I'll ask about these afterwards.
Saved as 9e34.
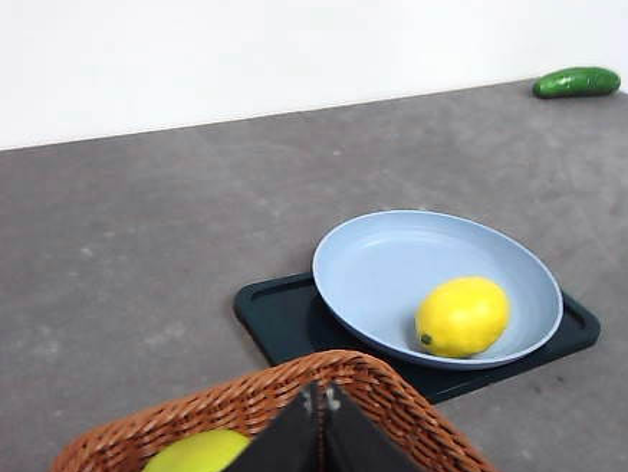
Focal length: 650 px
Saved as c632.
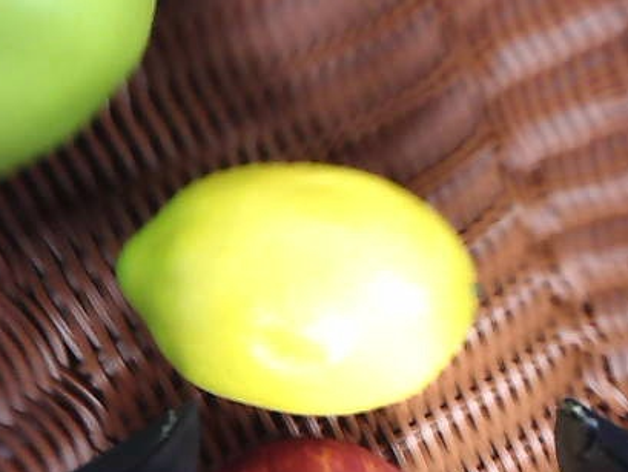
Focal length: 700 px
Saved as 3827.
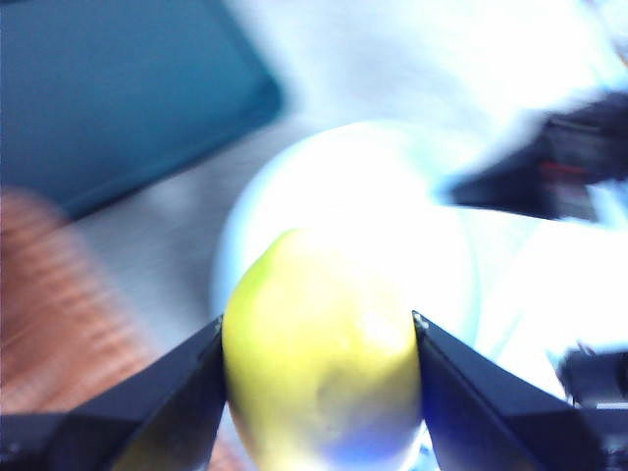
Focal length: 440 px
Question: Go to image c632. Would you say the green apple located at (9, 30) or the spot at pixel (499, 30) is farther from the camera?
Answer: spot at pixel (499, 30)

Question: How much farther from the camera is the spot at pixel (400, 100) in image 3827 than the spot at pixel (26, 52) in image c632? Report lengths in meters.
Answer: 0.363

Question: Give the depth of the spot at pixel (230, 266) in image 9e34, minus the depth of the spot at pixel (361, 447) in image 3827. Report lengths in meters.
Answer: 0.472

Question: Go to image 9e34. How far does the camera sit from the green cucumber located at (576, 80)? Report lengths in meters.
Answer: 1.021

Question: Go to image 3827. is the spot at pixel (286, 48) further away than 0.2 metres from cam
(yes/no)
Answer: yes

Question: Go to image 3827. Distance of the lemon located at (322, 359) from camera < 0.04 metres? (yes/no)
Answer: no

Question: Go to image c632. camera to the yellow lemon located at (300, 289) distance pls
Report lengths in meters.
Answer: 0.142

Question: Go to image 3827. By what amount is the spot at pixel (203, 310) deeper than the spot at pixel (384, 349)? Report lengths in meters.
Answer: 0.214

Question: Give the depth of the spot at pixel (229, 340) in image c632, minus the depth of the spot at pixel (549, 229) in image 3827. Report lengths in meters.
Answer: -0.416

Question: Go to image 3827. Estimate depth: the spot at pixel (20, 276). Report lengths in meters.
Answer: 0.233

